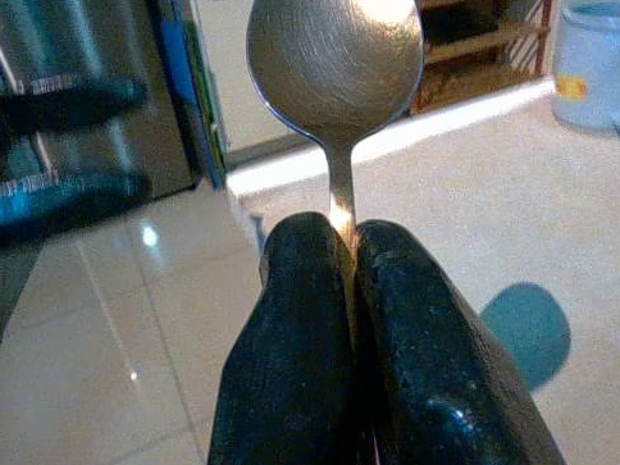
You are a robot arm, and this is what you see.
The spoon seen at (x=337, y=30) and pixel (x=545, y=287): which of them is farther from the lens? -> pixel (x=545, y=287)
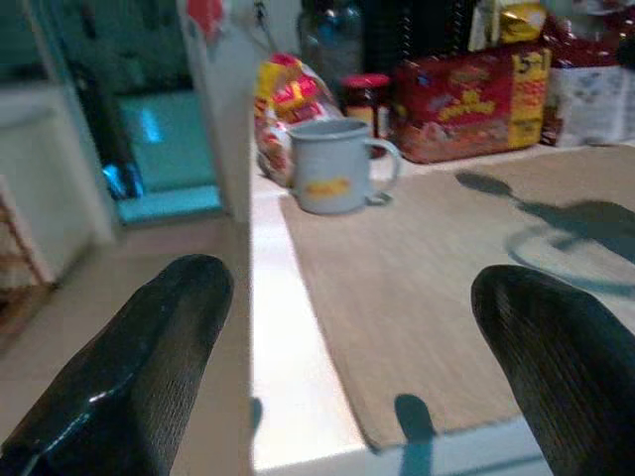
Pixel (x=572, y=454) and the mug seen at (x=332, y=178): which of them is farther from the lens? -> the mug seen at (x=332, y=178)
